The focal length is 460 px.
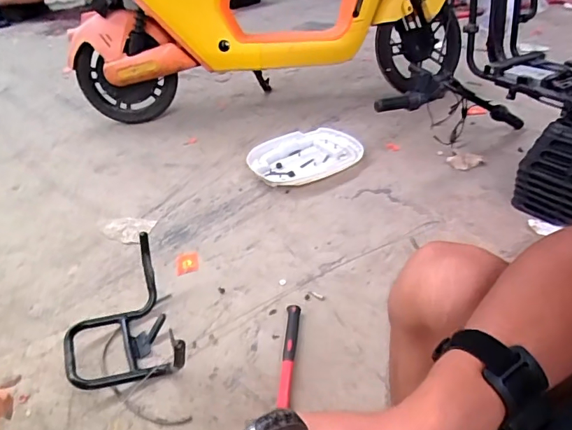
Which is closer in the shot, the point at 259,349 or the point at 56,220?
the point at 259,349

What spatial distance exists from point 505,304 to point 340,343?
60.9 centimetres

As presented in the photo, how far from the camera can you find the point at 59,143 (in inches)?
66.53

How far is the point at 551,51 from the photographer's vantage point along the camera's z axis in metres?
2.13

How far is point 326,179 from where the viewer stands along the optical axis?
134.8 cm

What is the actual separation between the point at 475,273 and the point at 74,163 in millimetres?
1490

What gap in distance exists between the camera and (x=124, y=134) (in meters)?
1.73

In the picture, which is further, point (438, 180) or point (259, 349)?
point (438, 180)

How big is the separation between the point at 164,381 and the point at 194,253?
35.2 cm

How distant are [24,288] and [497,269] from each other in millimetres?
1076

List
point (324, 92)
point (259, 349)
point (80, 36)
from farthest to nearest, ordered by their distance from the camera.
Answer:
point (324, 92)
point (80, 36)
point (259, 349)

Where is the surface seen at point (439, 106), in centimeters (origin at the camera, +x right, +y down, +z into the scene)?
(53.0, -37.6, 159.5)

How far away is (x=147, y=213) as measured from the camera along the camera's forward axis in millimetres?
1305

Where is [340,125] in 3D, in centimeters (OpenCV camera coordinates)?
(19.2, -31.8, 163.5)

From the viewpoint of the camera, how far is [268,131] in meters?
1.63

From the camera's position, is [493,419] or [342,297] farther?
[342,297]

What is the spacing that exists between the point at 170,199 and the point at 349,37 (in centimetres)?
82.4

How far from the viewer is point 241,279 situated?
1064 mm

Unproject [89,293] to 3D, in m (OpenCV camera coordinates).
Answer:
(-0.450, 0.180, 1.056)

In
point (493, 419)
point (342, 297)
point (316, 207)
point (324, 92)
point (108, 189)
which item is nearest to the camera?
point (493, 419)

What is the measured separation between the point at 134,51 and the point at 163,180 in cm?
56.7

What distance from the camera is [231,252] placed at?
1.14m

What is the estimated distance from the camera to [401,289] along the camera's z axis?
440 millimetres
